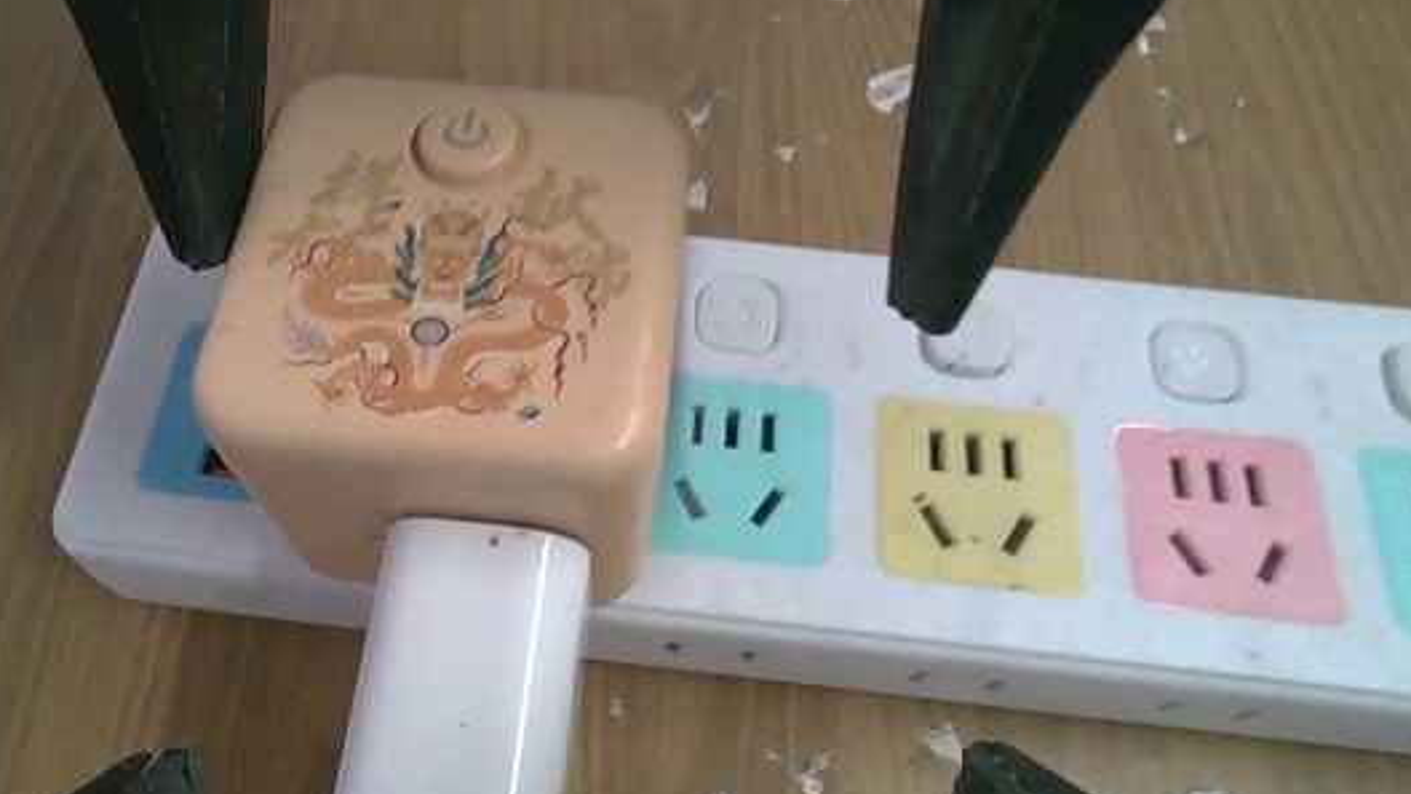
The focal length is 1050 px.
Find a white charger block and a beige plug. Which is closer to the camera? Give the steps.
White charger block: at (167, 533), depth ≈ 17.5 cm
Beige plug: at (439, 340), depth ≈ 12.2 cm
Depths: 12.2 < 17.5
Closer to the camera: beige plug
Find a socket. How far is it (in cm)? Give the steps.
Position in the image: (974, 479)
Edges: (877, 497), (1078, 497)
Span in pixels = 1078 - 877 = 201 px
Actual span ≈ 3.4 cm
Depth = focal length * actual span / span in pixels = 1050 * 3.4 / 201 = 17.8 cm
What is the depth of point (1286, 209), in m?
0.242
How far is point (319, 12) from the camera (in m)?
0.270
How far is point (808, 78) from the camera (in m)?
0.260
